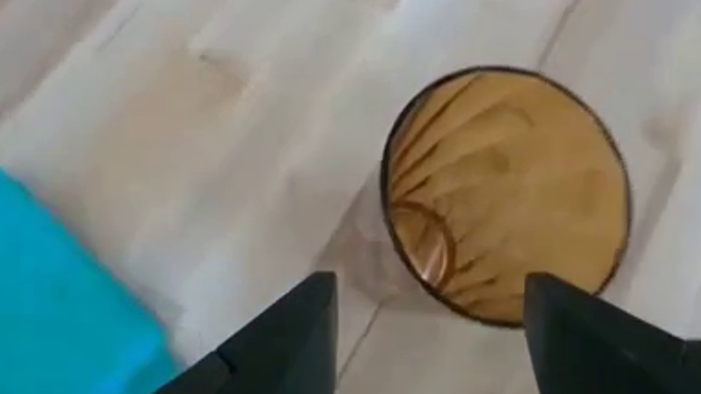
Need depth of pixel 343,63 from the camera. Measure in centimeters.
Roughly 36.9cm from the viewpoint.

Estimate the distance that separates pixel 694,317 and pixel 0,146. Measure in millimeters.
roughly 419mm

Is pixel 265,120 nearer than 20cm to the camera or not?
No.

